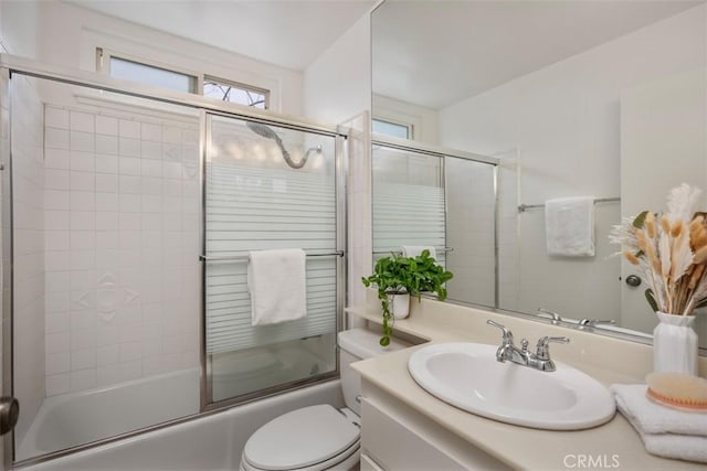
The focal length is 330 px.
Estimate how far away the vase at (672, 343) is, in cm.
72.4
